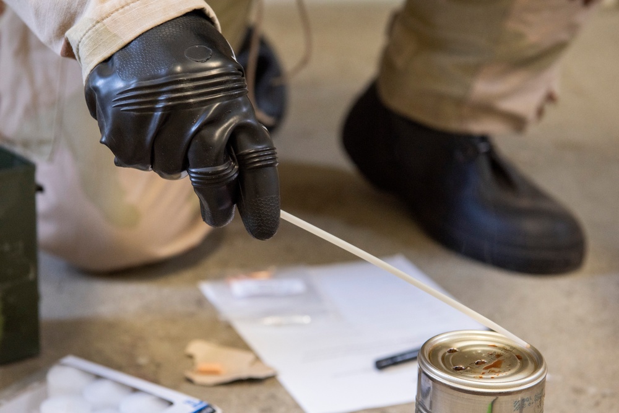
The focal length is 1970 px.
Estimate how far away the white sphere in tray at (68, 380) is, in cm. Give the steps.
Endpoints: (46, 381), (95, 378)
Physical size: about 3.3 cm
Apparent size = sqrt((95 - 46)^2 + (381 - 378)^2) = 49 px
Distance from the camera = focal length * physical size / apparent size = 1970 * 3.3 / 49 = 132.7 cm
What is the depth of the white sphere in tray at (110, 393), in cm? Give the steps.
Endpoints: (82, 391), (132, 391)
Physical size: about 3.3 cm
Apparent size = 132 - 82 = 50 px
Distance from the camera = focal length * physical size / apparent size = 1970 * 3.3 / 50 = 130.0 cm
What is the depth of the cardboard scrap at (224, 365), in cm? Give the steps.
Endpoints: (184, 372), (275, 374)
Physical size: about 6.4 cm
Apparent size = sqrt((275 - 184)^2 + (374 - 372)^2) = 91 px
Distance from the camera = focal length * physical size / apparent size = 1970 * 6.4 / 91 = 138.5 cm
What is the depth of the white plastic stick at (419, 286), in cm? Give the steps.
Endpoints: (279, 212), (527, 344)
Physical size: about 17.5 cm
Apparent size = sqrt((527 - 279)^2 + (344 - 212)^2) = 281 px
Distance from the camera = focal length * physical size / apparent size = 1970 * 17.5 / 281 = 122.7 cm
